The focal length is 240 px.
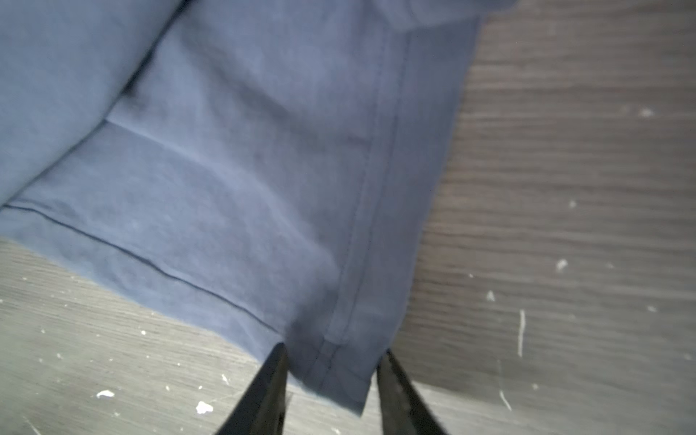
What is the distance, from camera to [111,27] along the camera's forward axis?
0.070 m

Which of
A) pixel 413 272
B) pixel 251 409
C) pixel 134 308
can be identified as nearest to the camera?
pixel 251 409

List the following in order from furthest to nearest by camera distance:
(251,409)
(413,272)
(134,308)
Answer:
(134,308) → (413,272) → (251,409)

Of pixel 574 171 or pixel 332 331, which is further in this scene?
pixel 332 331

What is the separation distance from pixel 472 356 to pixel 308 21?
4.44 inches

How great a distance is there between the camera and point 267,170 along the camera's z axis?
0.078m

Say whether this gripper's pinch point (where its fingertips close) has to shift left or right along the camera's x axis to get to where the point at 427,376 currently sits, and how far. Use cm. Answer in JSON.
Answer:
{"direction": "right", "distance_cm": 3.6}

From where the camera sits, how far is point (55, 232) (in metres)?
0.115

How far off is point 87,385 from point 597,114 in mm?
281

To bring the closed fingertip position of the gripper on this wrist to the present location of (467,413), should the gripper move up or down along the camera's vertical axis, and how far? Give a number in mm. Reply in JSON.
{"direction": "down", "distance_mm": 19}

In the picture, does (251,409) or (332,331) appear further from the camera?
(332,331)

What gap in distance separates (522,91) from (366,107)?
1.60 inches

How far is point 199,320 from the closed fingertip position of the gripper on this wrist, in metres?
0.063

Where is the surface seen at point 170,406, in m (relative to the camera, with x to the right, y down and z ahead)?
(-0.097, 0.103, 0.142)

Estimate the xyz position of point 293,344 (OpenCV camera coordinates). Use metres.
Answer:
(-0.017, 0.047, 0.098)

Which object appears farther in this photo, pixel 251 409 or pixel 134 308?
pixel 134 308

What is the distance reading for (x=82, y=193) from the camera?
0.100 meters

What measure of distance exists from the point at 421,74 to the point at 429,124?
13mm

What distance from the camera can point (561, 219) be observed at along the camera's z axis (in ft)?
0.228

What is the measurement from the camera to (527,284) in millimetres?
76

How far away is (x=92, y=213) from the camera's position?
0.103 m

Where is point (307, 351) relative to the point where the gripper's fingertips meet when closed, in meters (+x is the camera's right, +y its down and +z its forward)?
(-0.010, -0.001, 0.002)

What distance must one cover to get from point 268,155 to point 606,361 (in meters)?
0.121

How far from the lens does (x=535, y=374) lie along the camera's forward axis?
8.2 centimetres

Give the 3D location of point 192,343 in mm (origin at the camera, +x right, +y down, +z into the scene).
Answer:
(-72, 59, 122)

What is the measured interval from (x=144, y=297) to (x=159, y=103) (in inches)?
3.35

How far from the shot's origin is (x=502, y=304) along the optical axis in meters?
0.079
